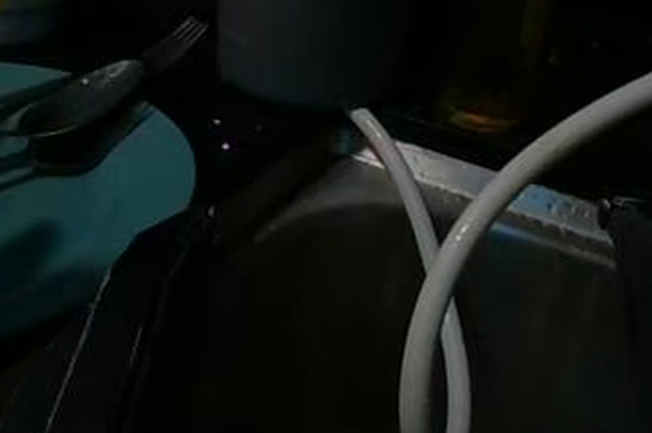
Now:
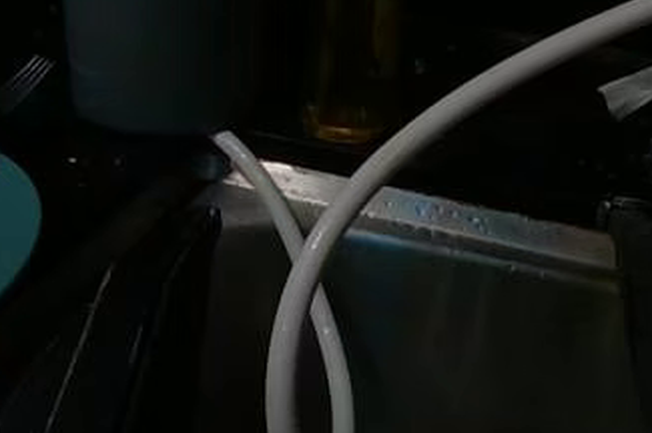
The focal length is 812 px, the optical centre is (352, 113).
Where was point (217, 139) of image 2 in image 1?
[353, 115]
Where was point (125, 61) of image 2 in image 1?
[274, 30]
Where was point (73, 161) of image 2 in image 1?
[217, 123]
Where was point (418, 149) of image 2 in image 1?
[568, 150]
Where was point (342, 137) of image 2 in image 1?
[477, 125]
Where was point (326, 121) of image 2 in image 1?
[462, 107]
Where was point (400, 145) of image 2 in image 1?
[551, 144]
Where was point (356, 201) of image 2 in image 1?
[504, 195]
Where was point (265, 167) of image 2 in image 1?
[399, 147]
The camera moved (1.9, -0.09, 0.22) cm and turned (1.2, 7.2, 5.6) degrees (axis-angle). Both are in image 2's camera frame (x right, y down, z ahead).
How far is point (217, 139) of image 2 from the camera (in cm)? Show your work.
Match in image 1: (353, 115)
Lens distortion: small
With the camera's turn undone = (353, 115) rotated by (-1.2, -7.2, -5.6) degrees = (252, 137)
Shift in x = 252 - 217 = 35 px
Pixels from centre = 252 - 352 = -100 px
Depth = (focal length × move right - pixels from centre × move ahead) / shift = (812 × 1.9 - (-100) × 0.22) / 35 = (1542.8 - (-22)) / 35 = 1564.8 / 35 = 44.7 cm
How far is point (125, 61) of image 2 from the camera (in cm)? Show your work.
Match in image 1: (274, 30)
Lens distortion: small
With the camera's turn undone = (274, 30) rotated by (-1.2, -7.2, -5.6) degrees = (162, 59)
Shift in x = 162 - 125 = 37 px
Pixels from centre = 162 - 352 = -190 px
Depth = (focal length × move right - pixels from centre × move ahead) / shift = (812 × 1.9 - (-190) × 0.22) / 37 = (1542.8 - (-41.8)) / 37 = 1584.6 / 37 = 42.8 cm
